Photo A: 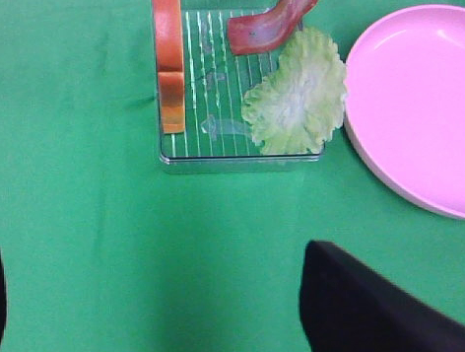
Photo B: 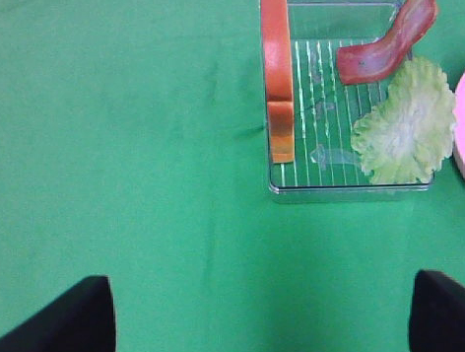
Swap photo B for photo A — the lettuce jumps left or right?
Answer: Left.
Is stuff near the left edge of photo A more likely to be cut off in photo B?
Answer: No.
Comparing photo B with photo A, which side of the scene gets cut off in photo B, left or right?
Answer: Right.
